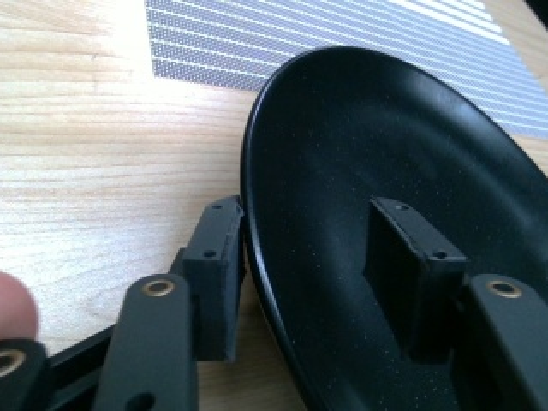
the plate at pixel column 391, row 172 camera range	19.8 centimetres.
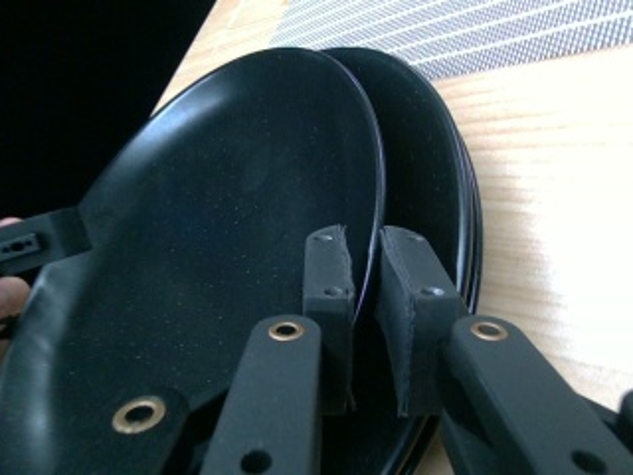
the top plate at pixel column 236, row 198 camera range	21.1 centimetres.
